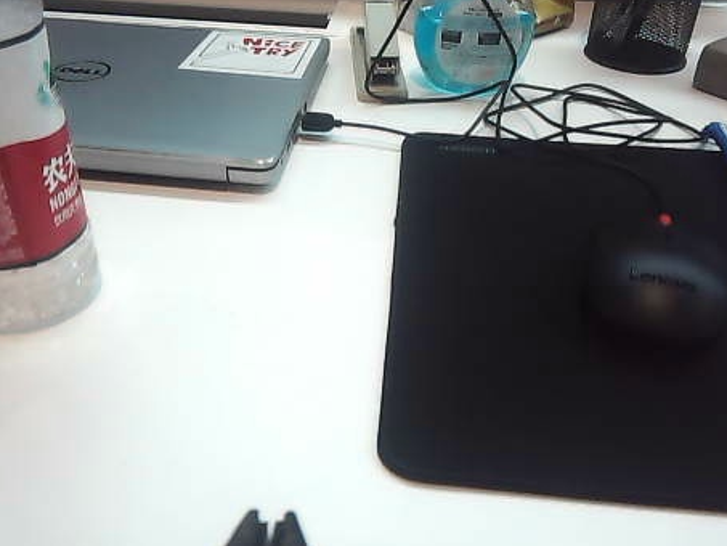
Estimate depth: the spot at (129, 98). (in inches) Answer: 18.5 inches.
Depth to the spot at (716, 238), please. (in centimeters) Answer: 38.8 centimeters.
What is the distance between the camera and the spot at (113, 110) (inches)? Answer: 17.9 inches.
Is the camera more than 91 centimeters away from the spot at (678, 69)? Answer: No.
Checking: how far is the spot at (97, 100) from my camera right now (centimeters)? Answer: 46.6 centimeters.
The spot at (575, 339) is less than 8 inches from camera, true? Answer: No.
